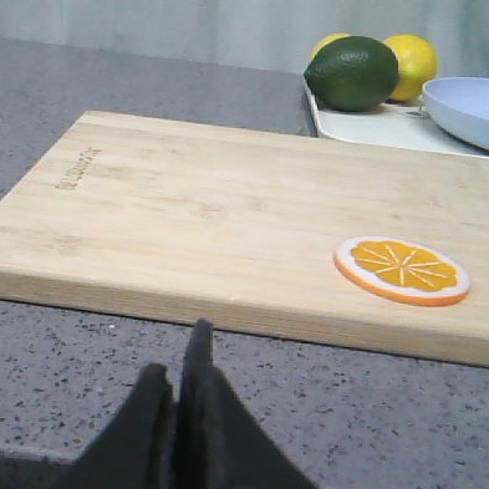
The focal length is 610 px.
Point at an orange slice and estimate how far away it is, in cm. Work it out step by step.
Location: (408, 273)
Edges: (337, 249), (467, 292)
Apparent size = sqrt((467 - 337)^2 + (292 - 249)^2) = 137 px
Physical size: about 5.8 cm
Depth = focal length * physical size / apparent size = 610 * 5.8 / 137 = 25.8 cm
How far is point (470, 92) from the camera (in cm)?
61.4
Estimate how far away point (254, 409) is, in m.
0.213
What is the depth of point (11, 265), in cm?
25.2
